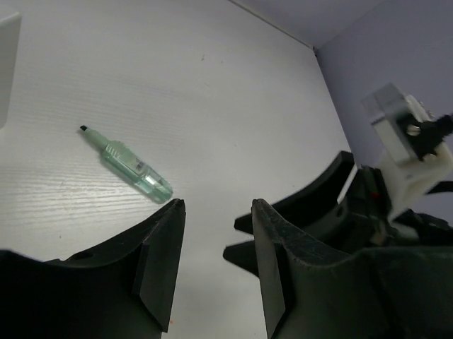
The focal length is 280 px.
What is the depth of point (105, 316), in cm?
6.1
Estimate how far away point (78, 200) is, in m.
0.26
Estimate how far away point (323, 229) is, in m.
0.18
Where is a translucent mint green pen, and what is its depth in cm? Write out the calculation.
Location: (117, 155)
Opposite edges: (118, 170), (133, 153)
Size in the image = sqrt((133 - 118)^2 + (170 - 153)^2) = 23 px
True size: about 2.5 cm
Distance from the camera = focal length * true size / size in the image = 280 * 2.5 / 23 = 30.4 cm
